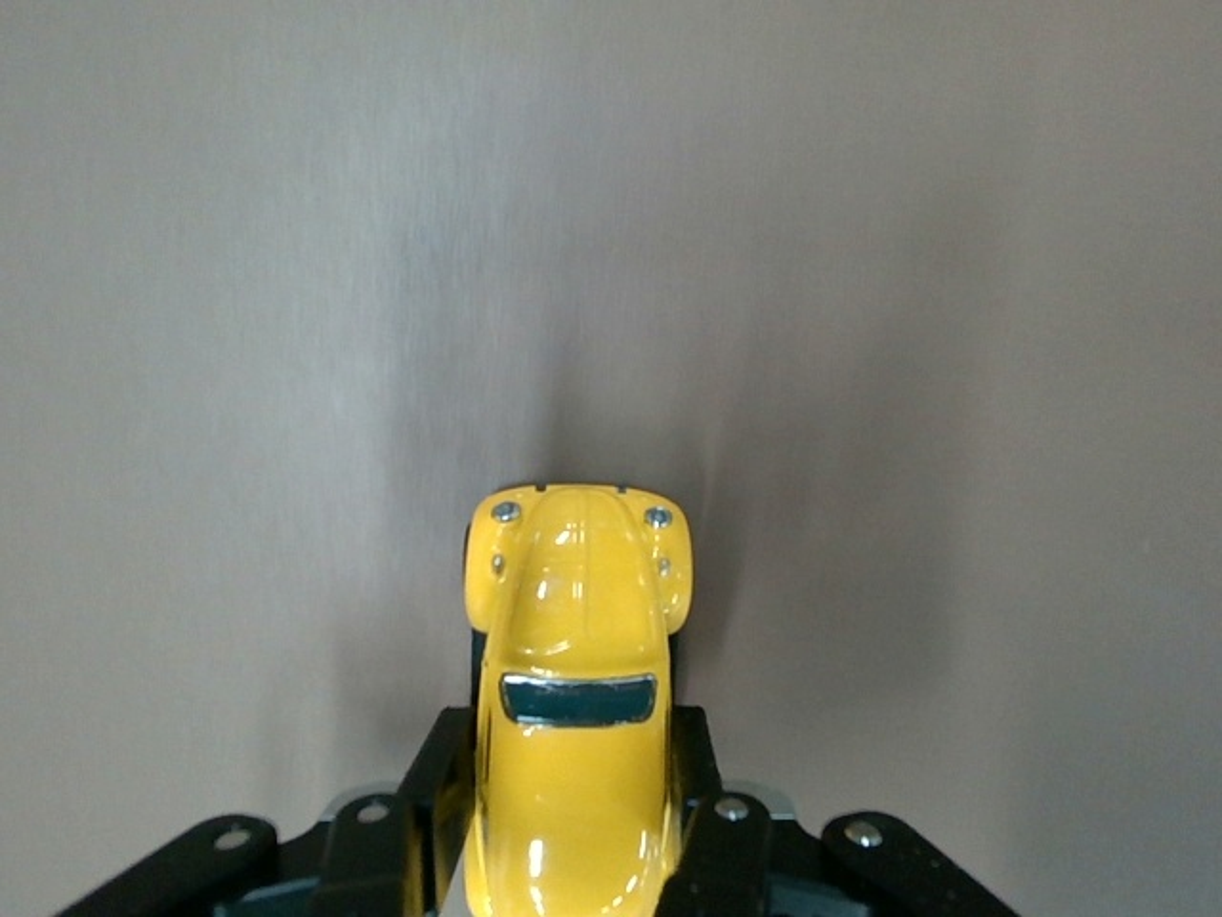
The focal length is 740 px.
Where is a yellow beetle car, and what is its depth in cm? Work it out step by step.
Position in the image: (579, 568)
Edge pixels: (478, 701), (671, 701)
Span in the image = 671 - 478 = 193 px
Real span ~ 3.6 cm
Depth = focal length * real span / span in the image = 740 * 3.6 / 193 = 13.8 cm
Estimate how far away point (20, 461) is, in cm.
15.1
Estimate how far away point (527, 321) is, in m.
0.155
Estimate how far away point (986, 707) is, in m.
0.172
